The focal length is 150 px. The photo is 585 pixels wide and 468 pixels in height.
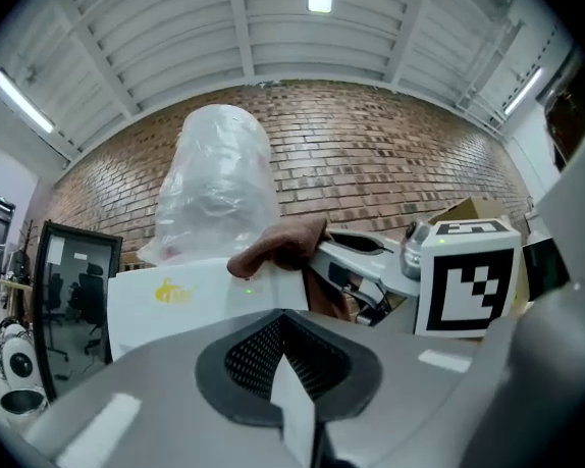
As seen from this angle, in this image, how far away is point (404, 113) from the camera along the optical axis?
38.71 inches

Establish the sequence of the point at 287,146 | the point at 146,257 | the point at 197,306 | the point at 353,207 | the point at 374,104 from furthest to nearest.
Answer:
the point at 374,104
the point at 287,146
the point at 353,207
the point at 146,257
the point at 197,306

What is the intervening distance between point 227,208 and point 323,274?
7.05 inches

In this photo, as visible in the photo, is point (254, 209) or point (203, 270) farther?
point (254, 209)

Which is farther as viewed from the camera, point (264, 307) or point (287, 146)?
point (287, 146)

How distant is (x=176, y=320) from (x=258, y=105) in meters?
1.274

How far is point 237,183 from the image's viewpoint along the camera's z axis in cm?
25.5

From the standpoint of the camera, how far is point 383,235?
0.628 metres

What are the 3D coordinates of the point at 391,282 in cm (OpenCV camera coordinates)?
(7.1, 3.5, 9.8)

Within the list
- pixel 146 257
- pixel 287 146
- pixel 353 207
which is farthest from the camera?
pixel 287 146

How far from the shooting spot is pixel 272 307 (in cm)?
14.6

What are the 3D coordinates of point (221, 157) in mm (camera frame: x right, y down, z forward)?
(-131, -144, 252)

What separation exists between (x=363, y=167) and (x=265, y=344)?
0.868 metres

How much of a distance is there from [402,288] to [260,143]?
398 millimetres

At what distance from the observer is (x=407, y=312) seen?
0.283 ft

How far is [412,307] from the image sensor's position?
0.084 m

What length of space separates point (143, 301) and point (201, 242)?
11.9cm

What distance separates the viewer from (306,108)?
2.917 ft

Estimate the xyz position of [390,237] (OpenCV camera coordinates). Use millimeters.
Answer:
(437, 14, 628)

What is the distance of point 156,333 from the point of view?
12.1cm

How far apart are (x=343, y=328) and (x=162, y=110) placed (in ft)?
6.409

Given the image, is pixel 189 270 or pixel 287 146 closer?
pixel 189 270

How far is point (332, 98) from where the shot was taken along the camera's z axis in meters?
0.959
